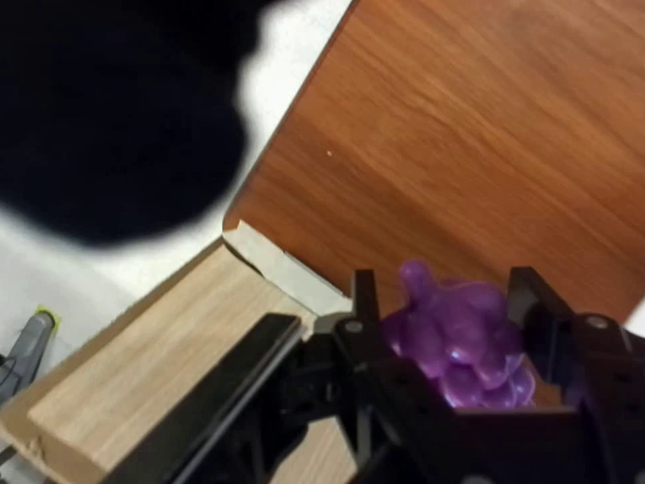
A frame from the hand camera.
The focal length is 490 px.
Question: Depth estimate for the point at (565, 143), please. Answer in inches. Digits only.
Answer: 10.0

Question: Depth estimate for the point at (459, 176), please. Answer in inches. Digits only.
Answer: 11.0

Question: Depth estimate for the point at (425, 456), please. Answer in inches. Digits only.
Answer: 3.0

Question: Depth estimate for the point at (304, 266), please. Answer in inches. Digits only.
Answer: 13.1

Question: Depth estimate for the point at (534, 62), please. Answer in inches. Digits only.
Answer: 9.8

Question: Depth estimate for the point at (221, 262), please. Answer in inches. Digits only.
Answer: 13.2

Question: Let me know whether the point at (479, 81) is farther from the camera than 4 inches. (yes/no)
Answer: yes

